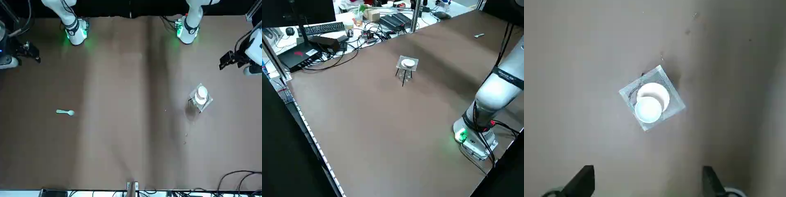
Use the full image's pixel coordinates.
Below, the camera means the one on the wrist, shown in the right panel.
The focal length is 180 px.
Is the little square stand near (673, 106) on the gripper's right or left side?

Right

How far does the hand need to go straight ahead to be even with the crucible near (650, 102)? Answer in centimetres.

30.0cm

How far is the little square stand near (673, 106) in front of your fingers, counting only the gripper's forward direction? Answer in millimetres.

321mm

